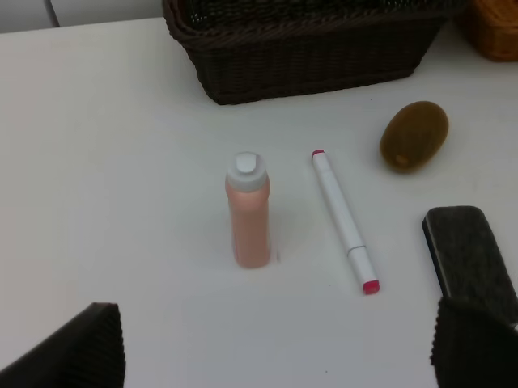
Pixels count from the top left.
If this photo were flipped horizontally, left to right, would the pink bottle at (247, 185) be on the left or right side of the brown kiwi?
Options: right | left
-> right
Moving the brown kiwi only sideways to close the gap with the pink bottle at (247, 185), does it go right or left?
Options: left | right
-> left
